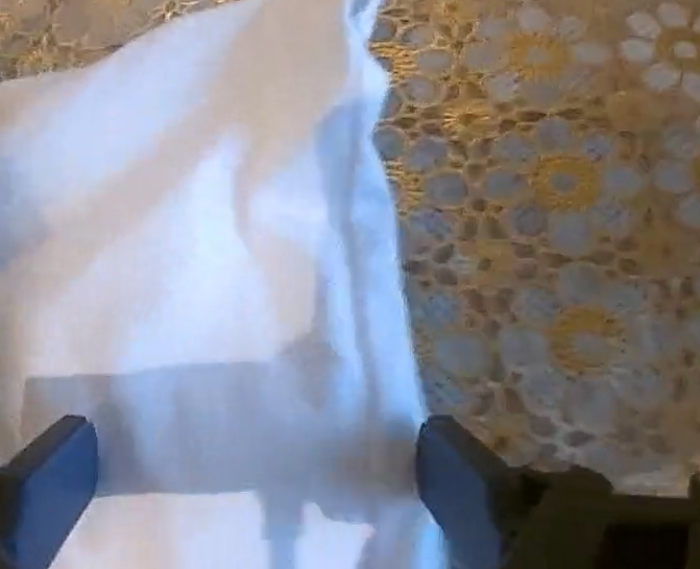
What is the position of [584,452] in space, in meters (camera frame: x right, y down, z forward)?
(0.053, 0.038, 0.167)

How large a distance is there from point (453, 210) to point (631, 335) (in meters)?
0.06

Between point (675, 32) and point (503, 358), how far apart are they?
0.399ft

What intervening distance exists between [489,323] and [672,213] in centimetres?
5.9

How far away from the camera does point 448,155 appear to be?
205 millimetres

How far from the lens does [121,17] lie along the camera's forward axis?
0.25m

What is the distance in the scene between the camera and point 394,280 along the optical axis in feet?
0.55

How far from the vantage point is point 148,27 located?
24.5cm

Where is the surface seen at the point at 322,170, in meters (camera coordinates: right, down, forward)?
(-0.006, -0.025, 0.172)

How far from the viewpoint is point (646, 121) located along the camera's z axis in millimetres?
205

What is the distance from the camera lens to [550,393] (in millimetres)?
174

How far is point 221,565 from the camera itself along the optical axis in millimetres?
149

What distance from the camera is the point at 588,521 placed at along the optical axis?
0.08 metres

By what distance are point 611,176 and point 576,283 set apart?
0.03 meters

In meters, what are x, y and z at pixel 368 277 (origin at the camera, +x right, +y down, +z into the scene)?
(0.004, -0.002, 0.165)

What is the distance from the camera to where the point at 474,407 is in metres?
0.17

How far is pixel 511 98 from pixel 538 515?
15.4 cm
